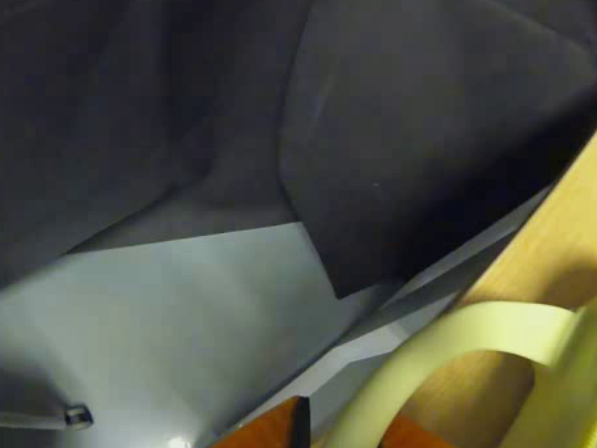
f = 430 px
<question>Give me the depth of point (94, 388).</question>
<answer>26.9 inches</answer>
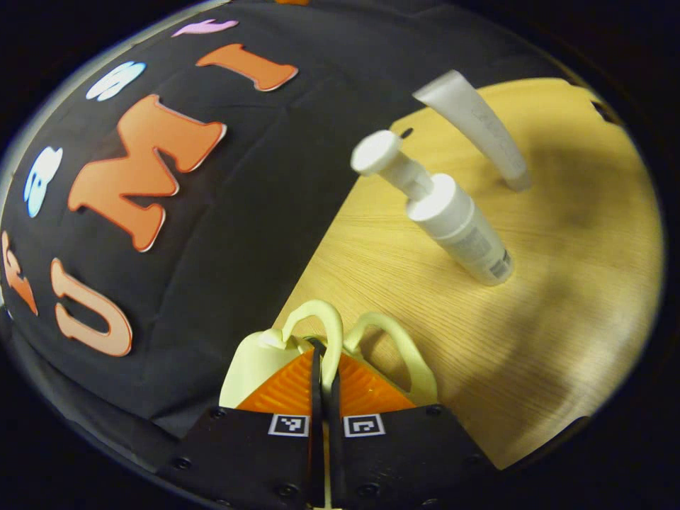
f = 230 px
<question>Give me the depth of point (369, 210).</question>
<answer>18.2 inches</answer>
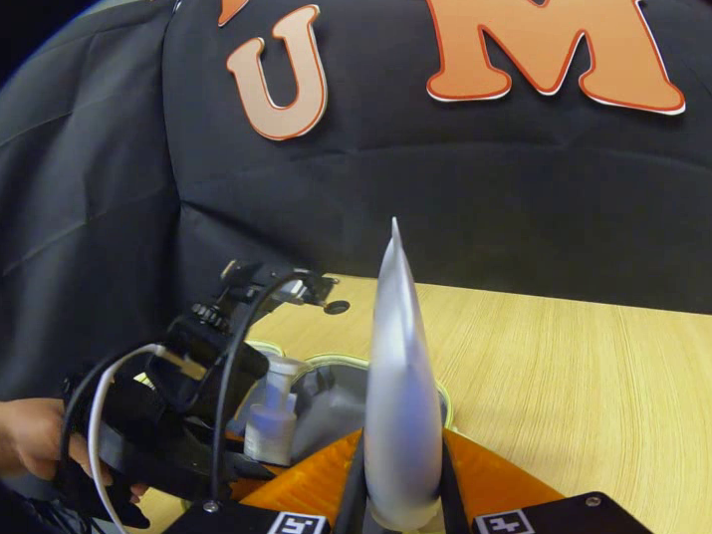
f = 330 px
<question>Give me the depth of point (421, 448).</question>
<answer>3.7 inches</answer>
